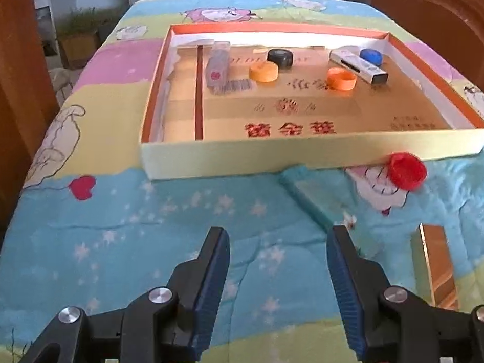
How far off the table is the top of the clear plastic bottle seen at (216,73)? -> Its top is 0.8in up.
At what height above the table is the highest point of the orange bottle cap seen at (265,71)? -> Its top is 0.6in up.
